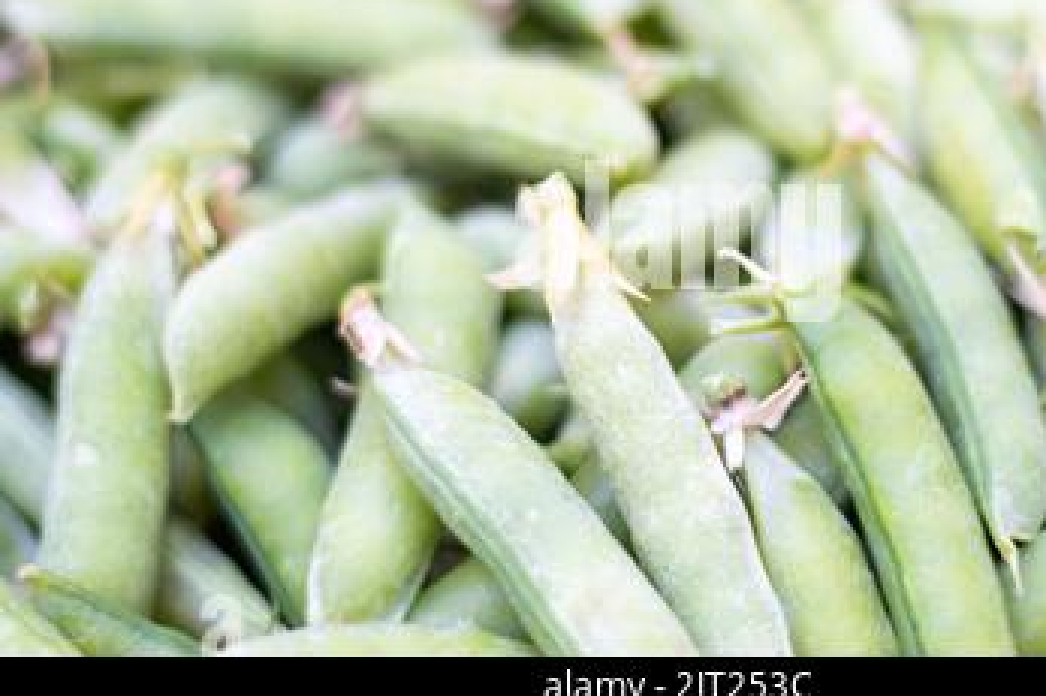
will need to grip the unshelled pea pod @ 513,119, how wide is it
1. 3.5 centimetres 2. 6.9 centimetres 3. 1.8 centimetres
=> 3. 1.8 centimetres
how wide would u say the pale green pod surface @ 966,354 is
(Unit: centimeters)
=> 1.4 centimetres
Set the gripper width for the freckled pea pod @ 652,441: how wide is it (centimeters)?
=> 1.4 centimetres
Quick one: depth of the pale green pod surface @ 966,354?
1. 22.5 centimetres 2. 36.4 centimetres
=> 2. 36.4 centimetres
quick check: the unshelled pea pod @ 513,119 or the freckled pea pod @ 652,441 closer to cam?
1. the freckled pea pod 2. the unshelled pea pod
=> 1. the freckled pea pod
